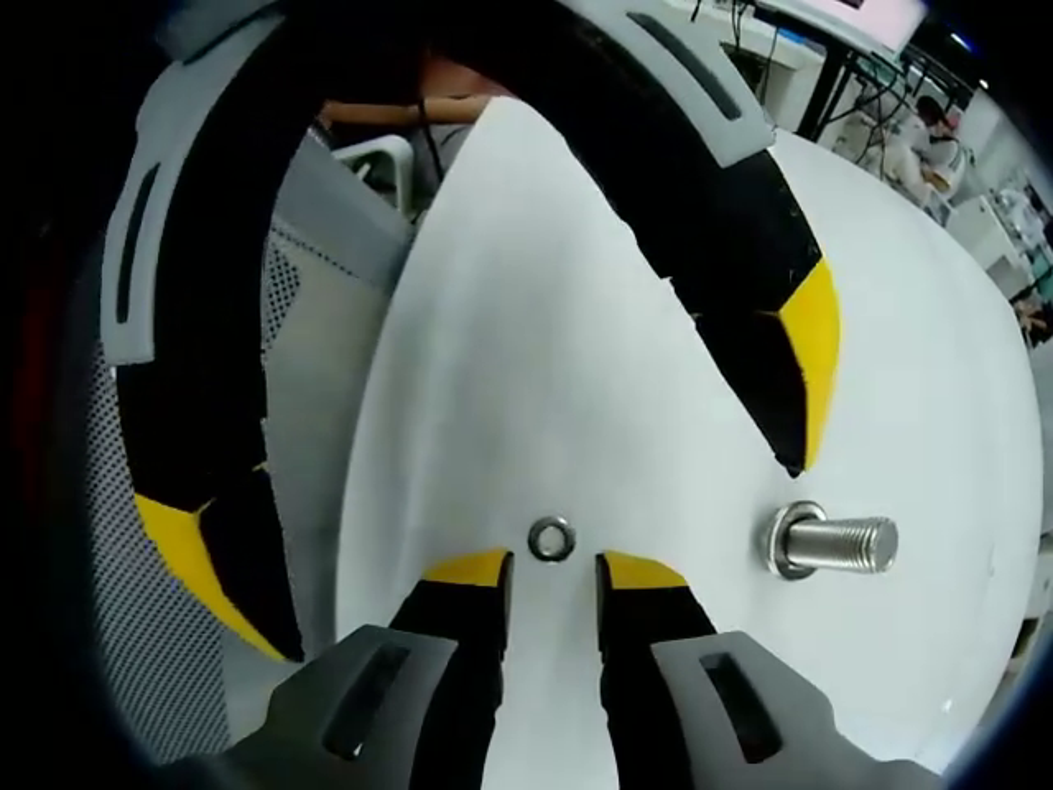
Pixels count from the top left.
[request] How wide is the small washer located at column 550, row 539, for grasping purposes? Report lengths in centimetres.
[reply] I'd put it at 1.9 cm.
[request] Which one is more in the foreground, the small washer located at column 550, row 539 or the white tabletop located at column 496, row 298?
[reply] That's the small washer.
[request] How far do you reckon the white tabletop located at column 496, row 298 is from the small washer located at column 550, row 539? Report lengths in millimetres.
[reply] Approximately 115 mm.
